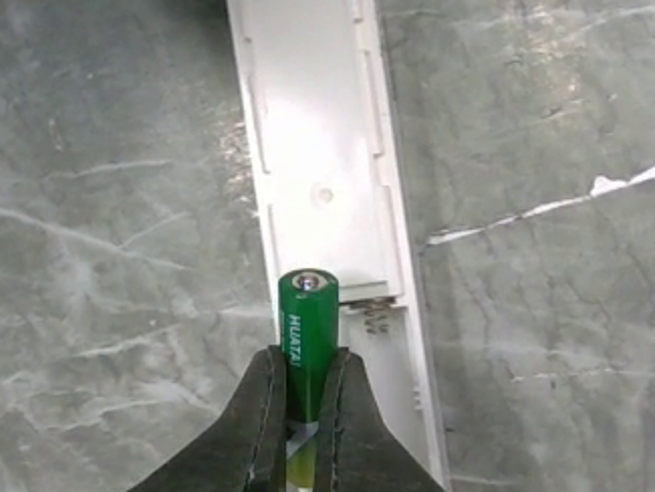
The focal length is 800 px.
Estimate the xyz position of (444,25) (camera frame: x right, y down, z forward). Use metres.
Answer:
(0.025, -0.048, 0.173)

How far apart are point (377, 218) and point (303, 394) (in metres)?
0.04

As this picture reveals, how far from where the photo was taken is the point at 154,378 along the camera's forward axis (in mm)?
187

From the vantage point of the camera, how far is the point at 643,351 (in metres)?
0.17

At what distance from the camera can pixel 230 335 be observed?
0.601ft

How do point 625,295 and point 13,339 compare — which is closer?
point 625,295

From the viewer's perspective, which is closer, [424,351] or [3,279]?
[424,351]

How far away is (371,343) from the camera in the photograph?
0.17 m

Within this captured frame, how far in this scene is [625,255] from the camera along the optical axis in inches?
6.59

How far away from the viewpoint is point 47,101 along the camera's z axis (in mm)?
190

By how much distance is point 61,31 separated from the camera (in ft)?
0.62

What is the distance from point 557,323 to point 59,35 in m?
0.13

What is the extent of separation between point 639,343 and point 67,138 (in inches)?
5.44

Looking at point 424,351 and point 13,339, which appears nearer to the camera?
point 424,351

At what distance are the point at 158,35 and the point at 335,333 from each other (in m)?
0.09

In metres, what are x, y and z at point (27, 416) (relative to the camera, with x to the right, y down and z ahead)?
(-0.073, 0.042, 0.193)

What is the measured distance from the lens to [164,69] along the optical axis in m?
0.18

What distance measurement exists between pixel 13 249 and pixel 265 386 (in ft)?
0.32

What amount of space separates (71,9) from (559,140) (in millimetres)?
116

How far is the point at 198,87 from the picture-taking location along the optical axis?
0.18 m

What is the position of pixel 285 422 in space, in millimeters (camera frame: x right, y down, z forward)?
(-6, 24, 105)
